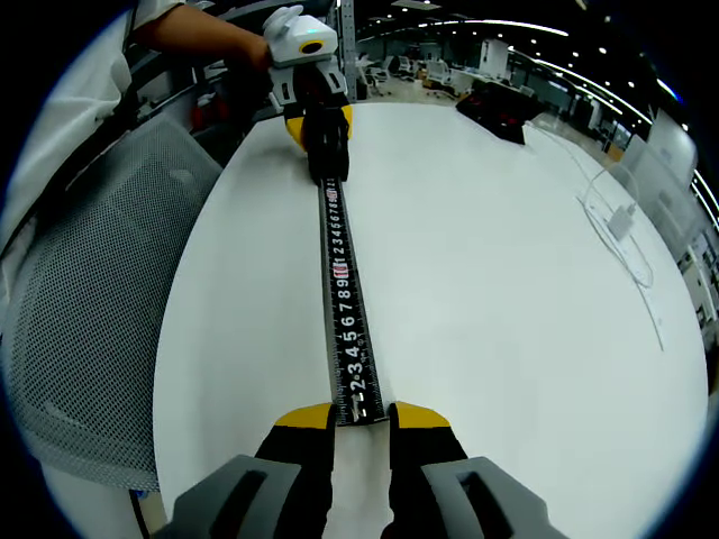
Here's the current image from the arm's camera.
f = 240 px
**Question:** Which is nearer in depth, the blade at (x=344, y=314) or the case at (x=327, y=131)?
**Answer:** The blade.

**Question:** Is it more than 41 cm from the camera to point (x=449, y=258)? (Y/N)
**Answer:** N.

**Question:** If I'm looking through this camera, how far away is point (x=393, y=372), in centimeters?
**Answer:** About 13.5 cm.

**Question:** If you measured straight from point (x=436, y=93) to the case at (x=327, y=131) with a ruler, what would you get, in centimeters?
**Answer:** About 419.2 cm.

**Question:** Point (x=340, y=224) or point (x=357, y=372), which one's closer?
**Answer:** Point (x=357, y=372).

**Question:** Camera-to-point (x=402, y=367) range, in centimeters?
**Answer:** About 13.7 cm.

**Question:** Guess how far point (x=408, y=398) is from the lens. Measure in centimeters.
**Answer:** About 12.6 cm.

